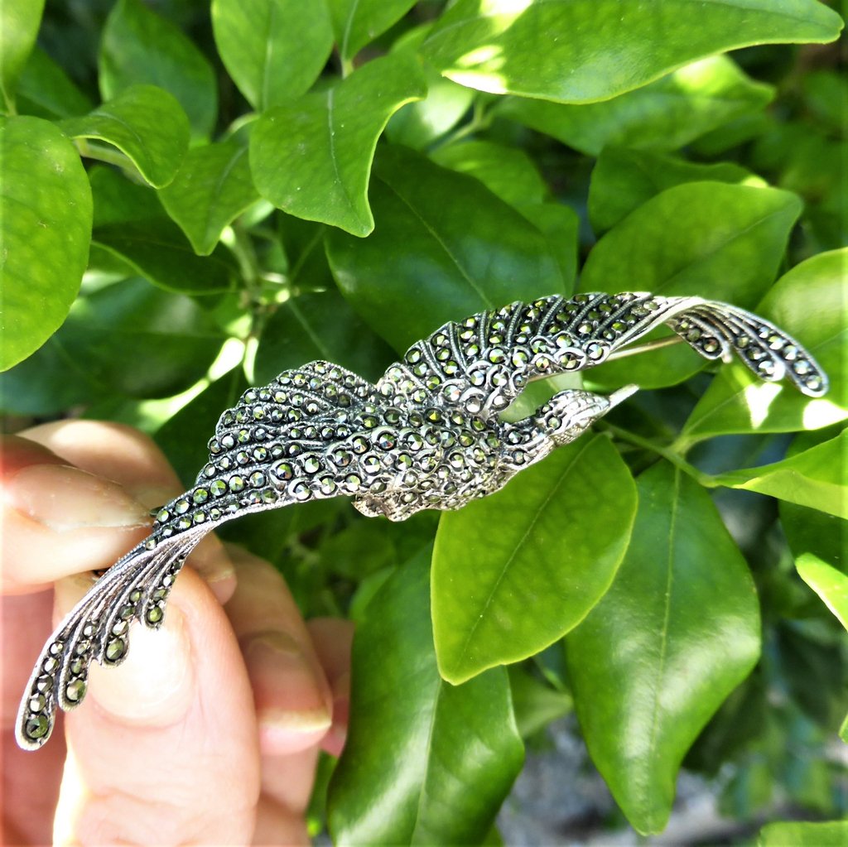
Estimate how far from the lens the sterling silver jewelry is. Use meters. The sterling silver jewelry sits about 0.110 m away.
The green leaf at (662, 645) — how wide is it in reality? Use meters. 0.019 m
Can you tell how far the green leaf at (662, 645) is from the camera? Use meters. I'd say 0.119 m.
